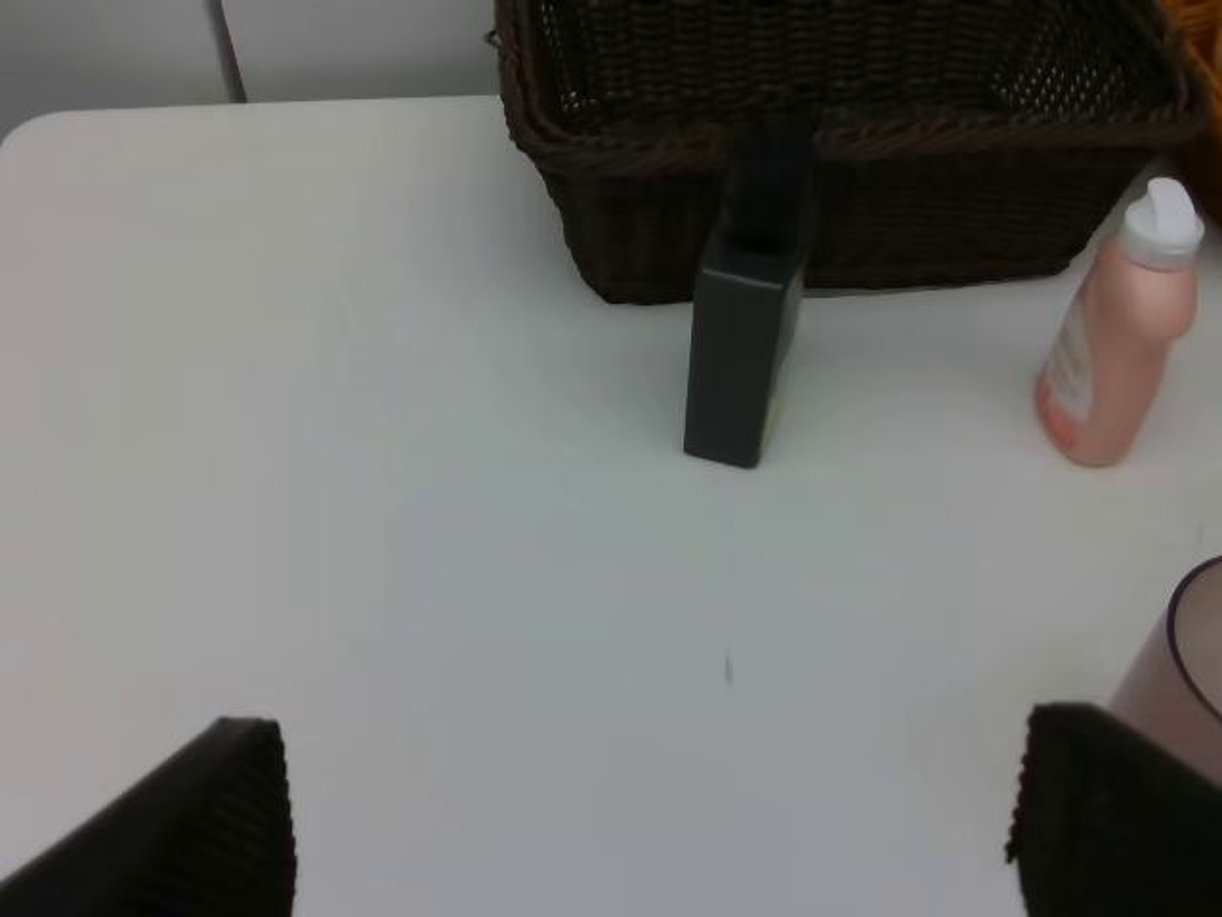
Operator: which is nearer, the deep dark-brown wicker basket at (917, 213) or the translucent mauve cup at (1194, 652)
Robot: translucent mauve cup
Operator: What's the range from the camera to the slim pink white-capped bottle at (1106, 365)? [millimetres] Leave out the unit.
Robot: 452
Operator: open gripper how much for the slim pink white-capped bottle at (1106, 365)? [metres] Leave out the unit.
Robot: 0.042
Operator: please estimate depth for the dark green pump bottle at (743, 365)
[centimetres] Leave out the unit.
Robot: 43.6
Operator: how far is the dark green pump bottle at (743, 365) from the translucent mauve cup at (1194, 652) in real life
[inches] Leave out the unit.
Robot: 7.0
